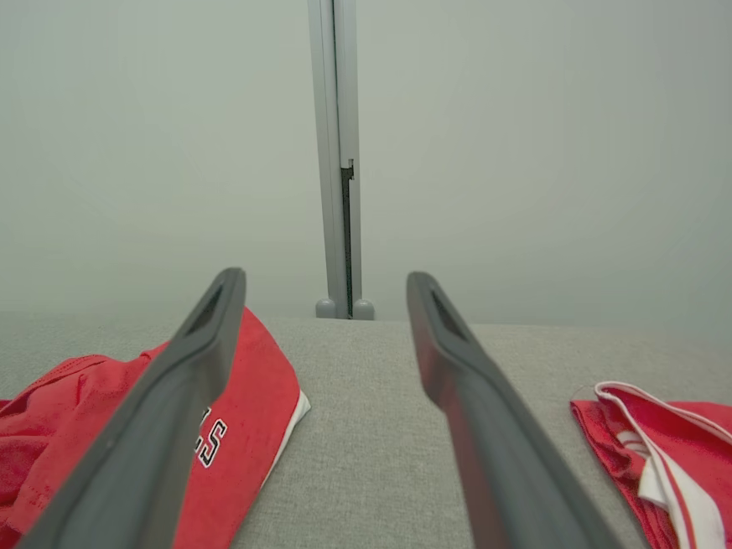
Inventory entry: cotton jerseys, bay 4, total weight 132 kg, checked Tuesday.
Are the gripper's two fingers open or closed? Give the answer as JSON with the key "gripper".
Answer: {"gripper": "open"}
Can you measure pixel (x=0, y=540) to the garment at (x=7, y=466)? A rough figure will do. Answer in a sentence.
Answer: The estimated distance from the garment at (x=7, y=466) to pixel (x=0, y=540) is 3 cm.
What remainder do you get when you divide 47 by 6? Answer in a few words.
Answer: A remainder of 5
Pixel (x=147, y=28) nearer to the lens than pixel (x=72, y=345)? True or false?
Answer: False
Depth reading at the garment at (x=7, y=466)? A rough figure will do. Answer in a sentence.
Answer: The estimated depth of the garment at (x=7, y=466) from the camera is 20 cm.
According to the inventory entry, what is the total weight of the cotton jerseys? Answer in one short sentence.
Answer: The cotton jerseys weigh 132 kg in total.
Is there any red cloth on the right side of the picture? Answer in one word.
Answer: Yes
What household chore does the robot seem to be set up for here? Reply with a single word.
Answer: Laundry
